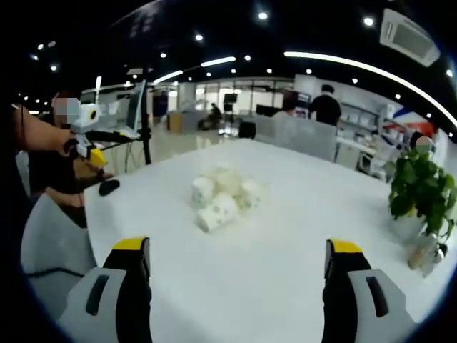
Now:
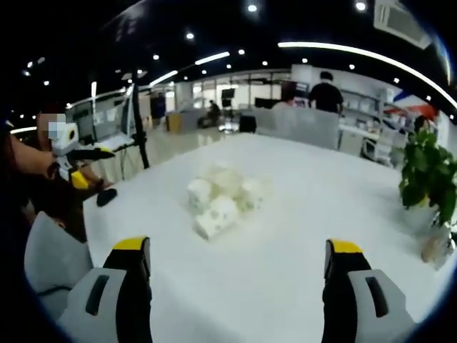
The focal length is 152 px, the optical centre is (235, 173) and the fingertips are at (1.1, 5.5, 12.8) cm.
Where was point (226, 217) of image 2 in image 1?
[227, 212]
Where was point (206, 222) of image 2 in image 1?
[208, 215]
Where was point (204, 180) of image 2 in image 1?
[207, 178]
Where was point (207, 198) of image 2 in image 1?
[210, 193]
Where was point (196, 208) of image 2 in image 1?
[198, 203]
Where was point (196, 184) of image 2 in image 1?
[200, 180]
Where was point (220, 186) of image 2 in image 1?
[222, 185]
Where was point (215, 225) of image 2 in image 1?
[216, 219]
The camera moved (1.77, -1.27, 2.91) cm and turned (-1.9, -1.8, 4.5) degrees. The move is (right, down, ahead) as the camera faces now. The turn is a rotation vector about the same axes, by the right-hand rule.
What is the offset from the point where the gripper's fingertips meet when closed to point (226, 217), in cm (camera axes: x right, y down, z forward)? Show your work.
In image 1: (227, 212)
Lens distortion: too large to triangulate
Estimated depth ≈ 29.8 cm
Right of the camera ≈ -1.8 cm
Down from the camera ≈ 8.8 cm
Offset = (right, down, depth) − fingertips = (-1.8, 8.8, 29.8) − (1.1, 5.5, 12.8) = (-2.9, 3.3, 17.0) cm
Between the fingers? no
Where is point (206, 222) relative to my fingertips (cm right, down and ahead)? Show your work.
In image 1: (208, 215)
Lens distortion: too large to triangulate
Estimated depth ≈ 28.0 cm
Right of the camera ≈ -5.8 cm
Down from the camera ≈ 9.5 cm
Offset = (right, down, depth) − fingertips = (-5.8, 9.5, 28.0) − (1.1, 5.5, 12.8) = (-6.9, 4.0, 15.2) cm
Between the fingers? no
